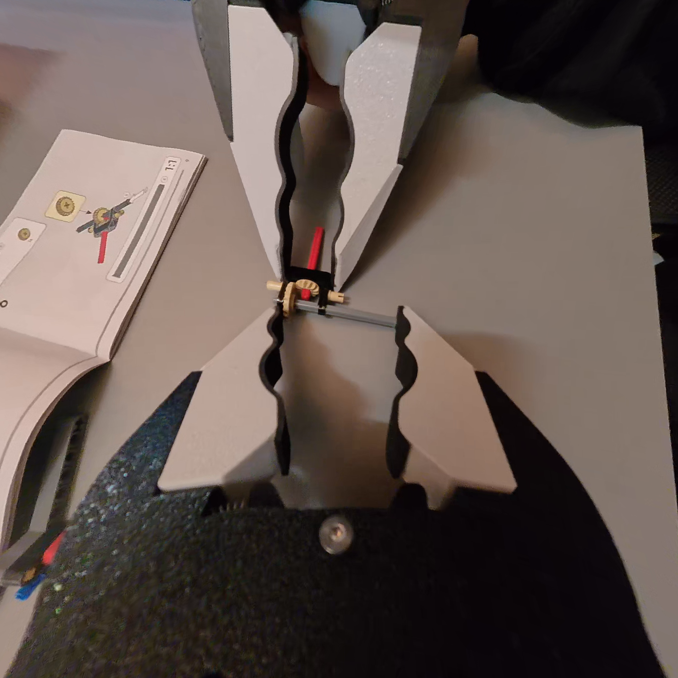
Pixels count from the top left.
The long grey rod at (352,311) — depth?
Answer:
about 14.6 centimeters
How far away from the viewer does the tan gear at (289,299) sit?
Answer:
about 14.3 centimeters
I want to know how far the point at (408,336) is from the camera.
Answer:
about 10.9 centimeters
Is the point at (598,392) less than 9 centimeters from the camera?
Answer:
nope
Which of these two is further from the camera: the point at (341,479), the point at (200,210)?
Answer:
the point at (200,210)
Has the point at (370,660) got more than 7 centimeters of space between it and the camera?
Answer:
nope
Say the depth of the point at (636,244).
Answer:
about 15.6 centimeters
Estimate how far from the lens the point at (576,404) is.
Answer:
about 13.7 centimeters
